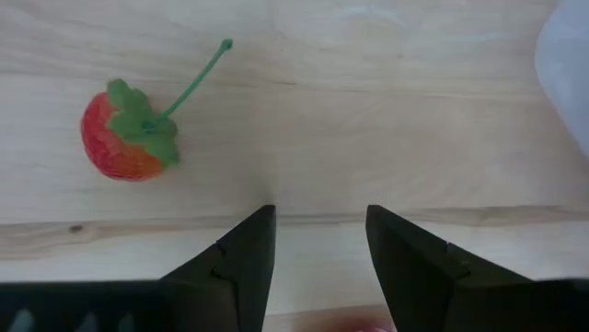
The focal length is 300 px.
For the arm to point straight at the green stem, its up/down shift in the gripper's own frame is two inches up.
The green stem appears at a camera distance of four inches.
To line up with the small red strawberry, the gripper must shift left.
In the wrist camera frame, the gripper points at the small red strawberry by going up.
